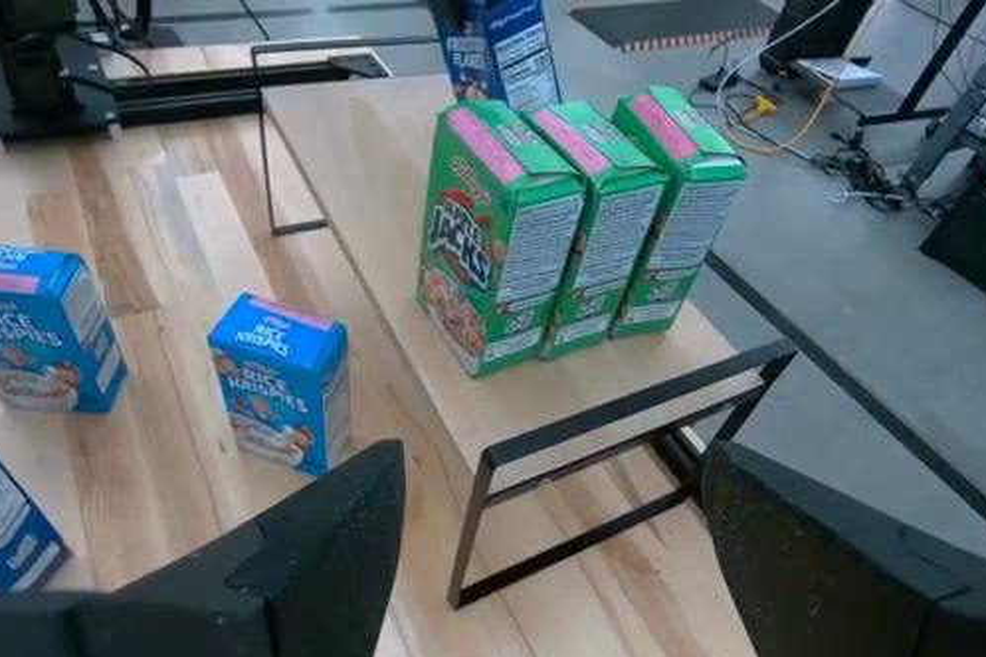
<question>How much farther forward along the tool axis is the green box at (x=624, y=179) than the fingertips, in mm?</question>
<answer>Along the tool axis, the green box at (x=624, y=179) sits beyond the tool tip by 210 millimeters.</answer>
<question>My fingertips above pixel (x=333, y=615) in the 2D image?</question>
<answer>Yes.</answer>
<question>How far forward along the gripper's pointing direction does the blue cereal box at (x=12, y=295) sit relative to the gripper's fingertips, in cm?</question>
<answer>The forward offset of the blue cereal box at (x=12, y=295) from the gripper's fingertips along the gripper's axis is 27.1 centimeters.</answer>
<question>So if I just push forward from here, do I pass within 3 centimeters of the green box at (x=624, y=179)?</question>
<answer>No.</answer>
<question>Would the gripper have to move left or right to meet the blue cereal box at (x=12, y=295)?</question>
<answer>Compared with the jaws, the blue cereal box at (x=12, y=295) is off to the left.</answer>
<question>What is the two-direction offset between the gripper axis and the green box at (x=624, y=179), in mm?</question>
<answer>The in-plane displacement from the gripper axis to the green box at (x=624, y=179) amounts to 46 millimeters right and 30 millimeters up.</answer>
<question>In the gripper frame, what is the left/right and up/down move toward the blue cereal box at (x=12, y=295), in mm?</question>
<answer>The sideways and vertical offset from the gripper's axis to the blue cereal box at (x=12, y=295) is 301 millimeters left and 41 millimeters down.</answer>
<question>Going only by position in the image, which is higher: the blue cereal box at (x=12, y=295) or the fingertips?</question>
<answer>The blue cereal box at (x=12, y=295) is higher in the image.</answer>
